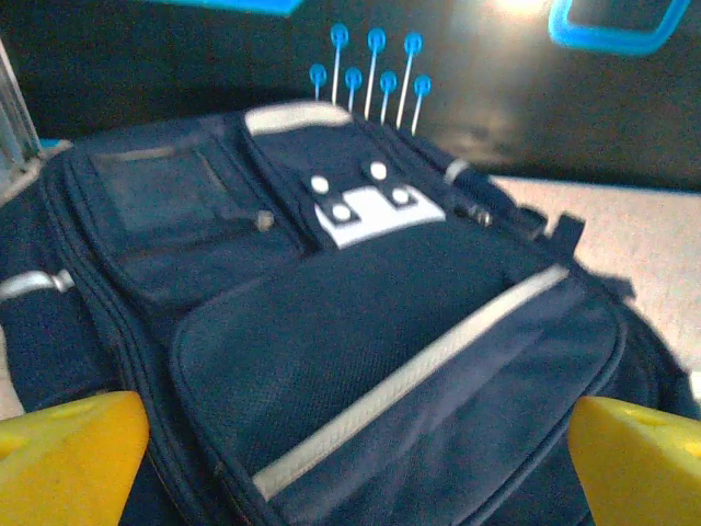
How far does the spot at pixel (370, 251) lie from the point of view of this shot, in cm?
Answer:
27.8 centimetres from the camera.
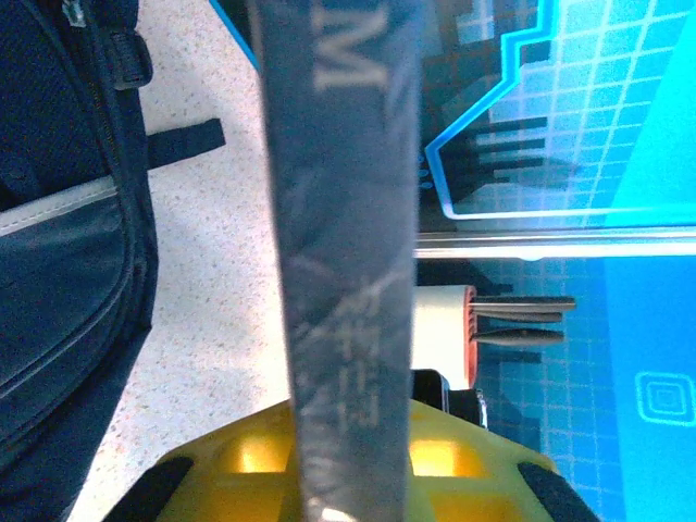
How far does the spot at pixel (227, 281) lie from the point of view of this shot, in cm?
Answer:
40.1 centimetres from the camera.
